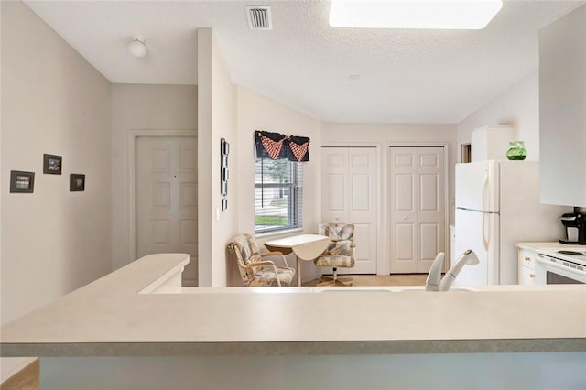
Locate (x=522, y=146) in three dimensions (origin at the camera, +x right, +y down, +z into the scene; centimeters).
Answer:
(225, -47, 328)

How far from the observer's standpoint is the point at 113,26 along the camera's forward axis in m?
2.58

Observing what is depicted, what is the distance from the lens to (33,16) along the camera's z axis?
8.02ft

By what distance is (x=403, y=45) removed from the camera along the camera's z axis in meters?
2.87

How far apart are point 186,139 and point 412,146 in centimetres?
336

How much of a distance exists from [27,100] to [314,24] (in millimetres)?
2172

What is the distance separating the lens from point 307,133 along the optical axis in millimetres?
4855

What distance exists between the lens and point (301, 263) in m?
4.71

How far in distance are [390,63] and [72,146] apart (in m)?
3.05

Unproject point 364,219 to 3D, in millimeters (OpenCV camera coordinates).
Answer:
(1112, 375, 5164)

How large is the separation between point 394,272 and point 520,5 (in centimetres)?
381

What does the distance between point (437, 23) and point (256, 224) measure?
9.31 ft

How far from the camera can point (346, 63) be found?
321 centimetres

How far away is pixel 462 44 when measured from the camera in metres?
2.87

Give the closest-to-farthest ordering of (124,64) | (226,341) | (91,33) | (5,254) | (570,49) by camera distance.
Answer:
(226,341) < (570,49) < (5,254) < (91,33) < (124,64)

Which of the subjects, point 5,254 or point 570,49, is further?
point 5,254

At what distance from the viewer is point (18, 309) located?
7.75ft

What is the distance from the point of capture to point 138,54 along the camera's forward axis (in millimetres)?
2697

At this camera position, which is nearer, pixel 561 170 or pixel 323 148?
pixel 561 170

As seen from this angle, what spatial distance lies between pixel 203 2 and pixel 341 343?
2.33 m

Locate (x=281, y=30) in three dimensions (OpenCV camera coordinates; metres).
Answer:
(-0.09, -1.28, 2.61)

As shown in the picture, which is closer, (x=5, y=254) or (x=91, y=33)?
(x=5, y=254)

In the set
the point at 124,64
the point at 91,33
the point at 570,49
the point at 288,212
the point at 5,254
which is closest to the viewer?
the point at 570,49
